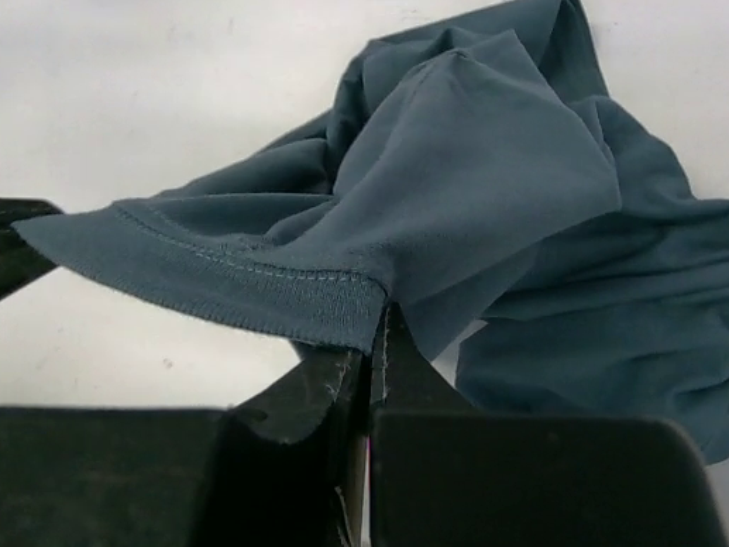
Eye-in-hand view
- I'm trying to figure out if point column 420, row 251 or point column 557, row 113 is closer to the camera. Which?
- Point column 420, row 251.
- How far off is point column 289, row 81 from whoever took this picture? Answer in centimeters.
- Approximately 45.6 centimeters.
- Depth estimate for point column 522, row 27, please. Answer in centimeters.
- Approximately 36.6 centimeters.
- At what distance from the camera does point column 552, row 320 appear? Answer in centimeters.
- Approximately 31.7 centimeters.
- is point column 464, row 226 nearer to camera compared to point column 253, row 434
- No.
